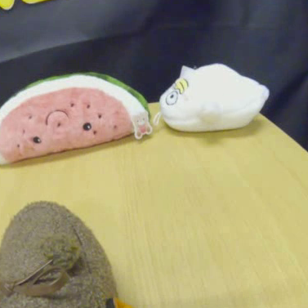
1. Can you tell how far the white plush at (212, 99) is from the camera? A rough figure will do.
43 centimeters.
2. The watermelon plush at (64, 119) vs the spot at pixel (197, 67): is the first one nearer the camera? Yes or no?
Yes.
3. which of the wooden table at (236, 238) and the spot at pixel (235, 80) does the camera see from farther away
The spot at pixel (235, 80).
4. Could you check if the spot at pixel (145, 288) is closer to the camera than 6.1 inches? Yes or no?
No.
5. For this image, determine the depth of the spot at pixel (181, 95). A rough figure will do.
45 centimeters.
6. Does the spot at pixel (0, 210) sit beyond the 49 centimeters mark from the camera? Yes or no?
No.
